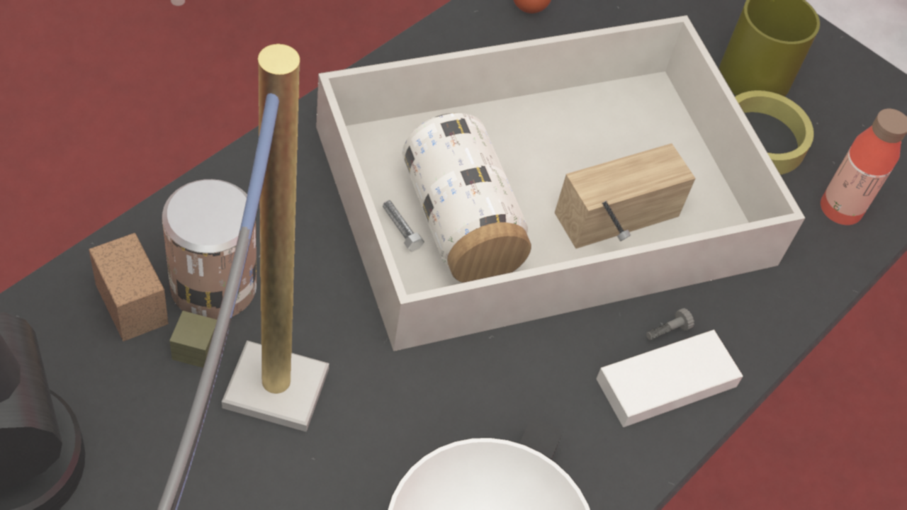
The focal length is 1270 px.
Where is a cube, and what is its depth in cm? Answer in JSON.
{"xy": [192, 338], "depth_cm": 104.7}
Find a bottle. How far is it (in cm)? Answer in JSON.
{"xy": [865, 168], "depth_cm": 117.6}
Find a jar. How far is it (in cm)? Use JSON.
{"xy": [466, 197], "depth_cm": 110.1}
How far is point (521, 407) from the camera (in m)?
1.081
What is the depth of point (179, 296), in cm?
107.6
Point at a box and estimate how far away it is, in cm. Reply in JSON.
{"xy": [668, 377], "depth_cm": 109.2}
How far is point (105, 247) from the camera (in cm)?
105.9
